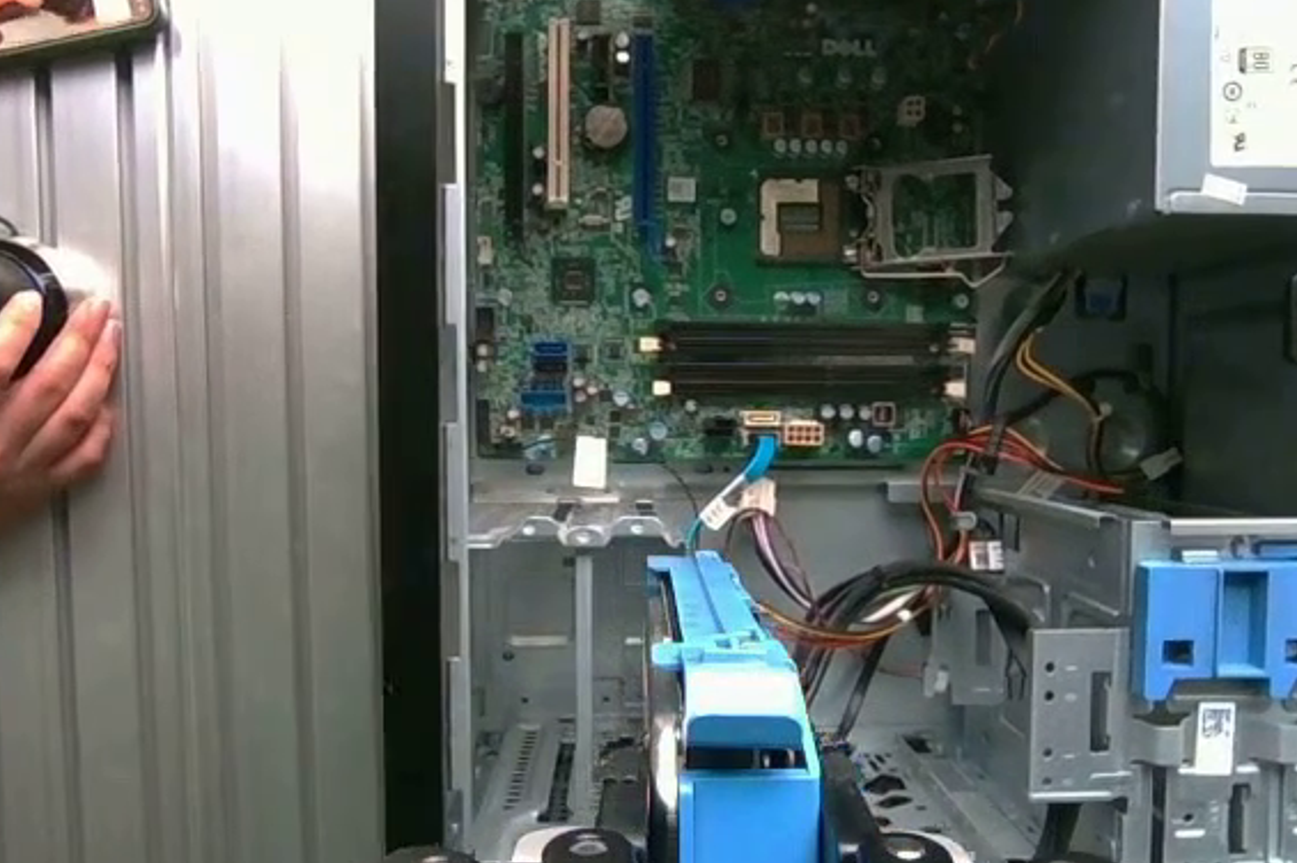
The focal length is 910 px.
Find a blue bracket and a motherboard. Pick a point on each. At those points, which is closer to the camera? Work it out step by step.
Blue bracket: pixel (754, 770), depth ≈ 14.0 cm
Motherboard: pixel (738, 191), depth ≈ 44.0 cm
Comparison: 14.0 < 44.0
Closer: blue bracket
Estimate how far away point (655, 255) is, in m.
0.439
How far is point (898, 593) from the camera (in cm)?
41.9
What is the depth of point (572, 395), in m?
0.439
